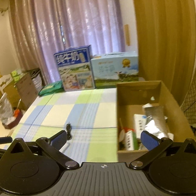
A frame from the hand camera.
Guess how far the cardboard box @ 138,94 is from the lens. 51.1 cm
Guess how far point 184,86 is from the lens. 77.9 cm
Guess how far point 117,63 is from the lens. 62.4 cm
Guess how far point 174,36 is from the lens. 57.9 cm
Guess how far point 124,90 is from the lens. 51.0 cm
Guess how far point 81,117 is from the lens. 54.6 cm
